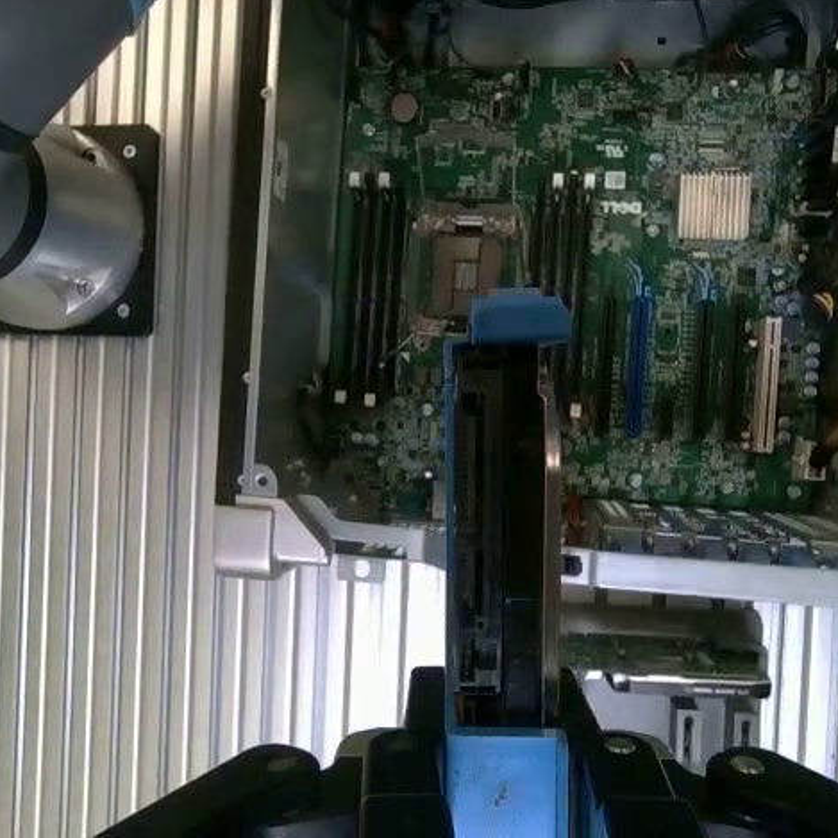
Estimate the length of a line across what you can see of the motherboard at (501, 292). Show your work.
True size ≈ 30.9 cm
Endpoints: (335, 289), (801, 298)
Size in the image = sqrt((801 - 335)^2 + (298 - 289)^2) = 466 px
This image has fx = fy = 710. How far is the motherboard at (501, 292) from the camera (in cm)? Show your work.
Distance from the camera = focal length * true size / size in the image = 710 * 30.9 / 466 = 47.1 cm
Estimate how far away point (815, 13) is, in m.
0.44
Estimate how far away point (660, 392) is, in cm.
46.6
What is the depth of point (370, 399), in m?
0.47
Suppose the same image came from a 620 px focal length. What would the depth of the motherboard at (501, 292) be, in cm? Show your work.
Distance from the camera = focal length * true size / size in the image = 620 * 30.9 / 466 = 41.1 cm
